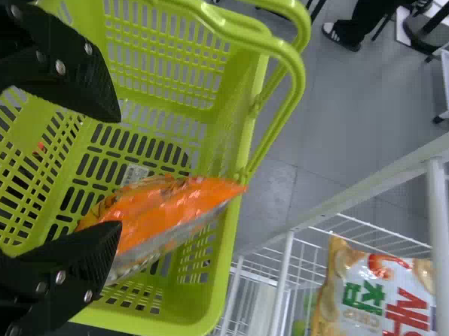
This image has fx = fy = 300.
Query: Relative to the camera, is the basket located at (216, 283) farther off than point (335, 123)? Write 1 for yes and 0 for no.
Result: 0
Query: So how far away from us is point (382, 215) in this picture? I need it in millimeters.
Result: 1353 mm.
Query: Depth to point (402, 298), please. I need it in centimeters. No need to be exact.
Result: 38 cm.
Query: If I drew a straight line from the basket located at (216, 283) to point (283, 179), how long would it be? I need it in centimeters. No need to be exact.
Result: 105 cm.
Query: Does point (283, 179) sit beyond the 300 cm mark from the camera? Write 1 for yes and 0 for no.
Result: 0
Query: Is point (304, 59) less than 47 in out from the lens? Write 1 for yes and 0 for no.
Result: 0
